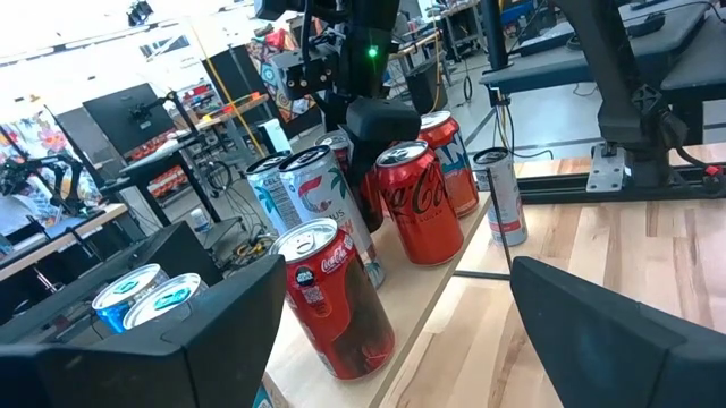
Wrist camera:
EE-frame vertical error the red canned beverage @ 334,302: 9.5 centimeters down
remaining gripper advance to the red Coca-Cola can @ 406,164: 24.4 centimeters
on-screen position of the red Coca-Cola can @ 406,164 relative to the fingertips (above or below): above
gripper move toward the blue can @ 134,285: 18.9 centimeters left, 9.7 centimeters down and 14.6 centimeters forward
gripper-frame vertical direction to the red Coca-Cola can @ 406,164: down
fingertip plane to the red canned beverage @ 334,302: 12.3 centimeters
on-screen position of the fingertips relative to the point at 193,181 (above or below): below
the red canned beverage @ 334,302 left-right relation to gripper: left
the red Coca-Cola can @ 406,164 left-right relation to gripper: right
